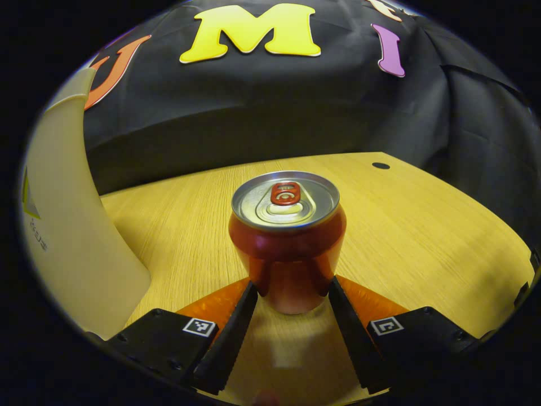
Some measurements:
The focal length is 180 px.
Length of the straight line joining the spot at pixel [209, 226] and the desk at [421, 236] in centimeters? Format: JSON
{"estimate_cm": 30.9}
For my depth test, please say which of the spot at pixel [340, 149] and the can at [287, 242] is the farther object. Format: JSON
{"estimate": "spot at pixel [340, 149]"}
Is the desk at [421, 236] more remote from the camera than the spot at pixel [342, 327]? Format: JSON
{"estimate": true}
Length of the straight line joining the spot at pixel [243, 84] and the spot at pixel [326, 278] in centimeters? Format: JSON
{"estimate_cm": 44.9}
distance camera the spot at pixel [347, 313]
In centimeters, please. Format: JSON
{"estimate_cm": 7.8}
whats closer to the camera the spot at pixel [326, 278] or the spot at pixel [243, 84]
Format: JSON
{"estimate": "spot at pixel [326, 278]"}
